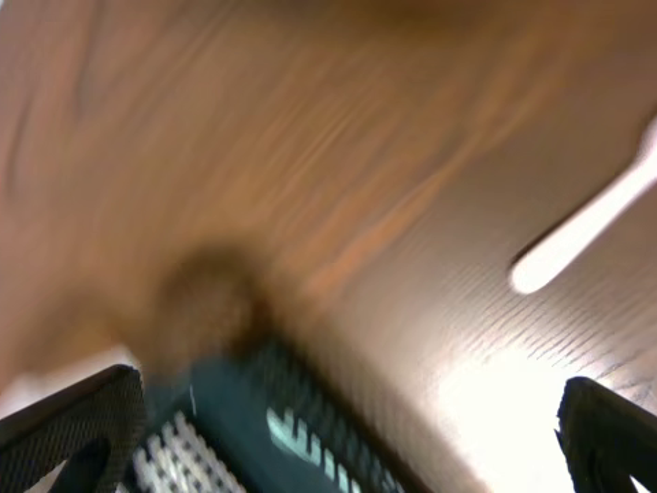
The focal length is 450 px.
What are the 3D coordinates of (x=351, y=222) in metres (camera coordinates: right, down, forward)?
(0.016, -0.017, 0.312)

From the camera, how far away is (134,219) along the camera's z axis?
0.360 m

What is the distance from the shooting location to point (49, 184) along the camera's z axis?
37.6 cm

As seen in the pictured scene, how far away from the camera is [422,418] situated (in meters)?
0.320

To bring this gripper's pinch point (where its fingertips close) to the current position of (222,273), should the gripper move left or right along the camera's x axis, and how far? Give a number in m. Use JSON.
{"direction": "left", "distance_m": 0.085}

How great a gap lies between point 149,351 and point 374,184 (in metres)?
0.233

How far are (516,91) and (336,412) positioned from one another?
254mm

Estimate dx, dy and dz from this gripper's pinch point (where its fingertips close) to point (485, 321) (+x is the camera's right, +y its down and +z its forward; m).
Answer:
(0.103, 0.016, 0.203)

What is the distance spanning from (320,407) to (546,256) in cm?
19.1

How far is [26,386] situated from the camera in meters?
0.419

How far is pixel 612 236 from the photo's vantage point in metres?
0.268

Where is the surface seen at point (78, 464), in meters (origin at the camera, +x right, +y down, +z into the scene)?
(-0.046, 0.040, 0.084)

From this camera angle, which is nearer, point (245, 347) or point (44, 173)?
point (245, 347)

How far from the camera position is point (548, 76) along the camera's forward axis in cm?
26.4

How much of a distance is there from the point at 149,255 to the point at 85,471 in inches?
11.64

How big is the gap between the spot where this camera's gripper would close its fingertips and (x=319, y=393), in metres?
0.249

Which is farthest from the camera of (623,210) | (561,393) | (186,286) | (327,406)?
(186,286)

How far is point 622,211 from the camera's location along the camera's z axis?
0.264 m

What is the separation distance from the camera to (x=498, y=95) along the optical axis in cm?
27.3

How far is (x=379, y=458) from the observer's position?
1.071ft

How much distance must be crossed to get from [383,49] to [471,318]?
18.9 centimetres

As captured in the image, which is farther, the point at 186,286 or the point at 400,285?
the point at 186,286

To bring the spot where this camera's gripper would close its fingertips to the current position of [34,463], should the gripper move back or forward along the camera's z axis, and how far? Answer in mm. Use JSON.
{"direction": "back", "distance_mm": 28}

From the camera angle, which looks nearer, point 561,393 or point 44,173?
point 561,393

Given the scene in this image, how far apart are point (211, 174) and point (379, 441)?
0.236 meters

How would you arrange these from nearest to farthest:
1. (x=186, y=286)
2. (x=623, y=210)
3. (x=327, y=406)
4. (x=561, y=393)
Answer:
(x=623, y=210) → (x=561, y=393) → (x=327, y=406) → (x=186, y=286)

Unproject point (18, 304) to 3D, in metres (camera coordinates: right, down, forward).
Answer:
(-0.277, 0.052, 0.406)
